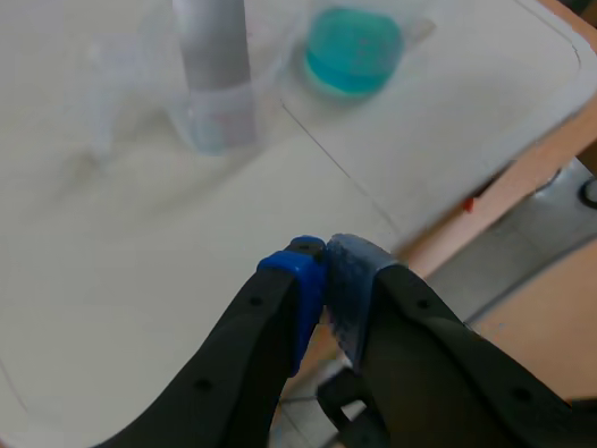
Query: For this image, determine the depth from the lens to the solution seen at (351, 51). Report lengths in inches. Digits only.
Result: 12.8
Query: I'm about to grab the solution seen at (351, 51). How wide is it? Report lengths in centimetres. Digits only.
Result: 7.1
